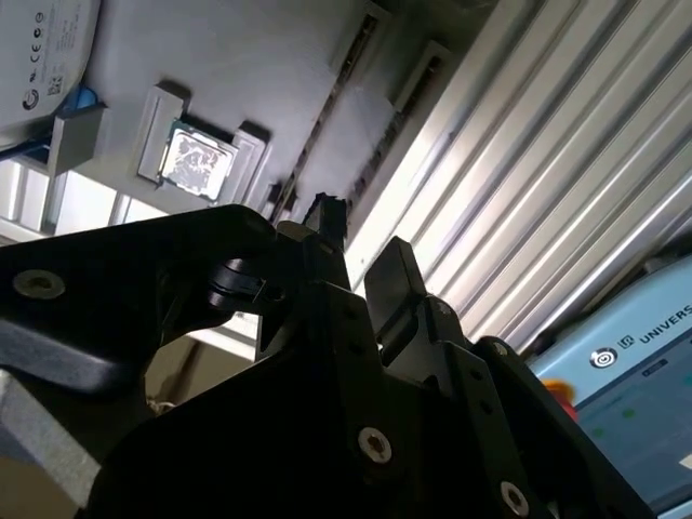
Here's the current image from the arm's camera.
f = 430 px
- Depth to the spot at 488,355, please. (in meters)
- approximately 0.109 m
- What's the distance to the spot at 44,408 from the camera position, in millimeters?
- approximately 60 mm
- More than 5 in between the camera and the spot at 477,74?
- yes
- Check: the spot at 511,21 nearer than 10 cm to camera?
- no
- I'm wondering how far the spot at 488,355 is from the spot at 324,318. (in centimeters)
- approximately 4.9 cm
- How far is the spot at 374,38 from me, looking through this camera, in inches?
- approximately 8.4 in
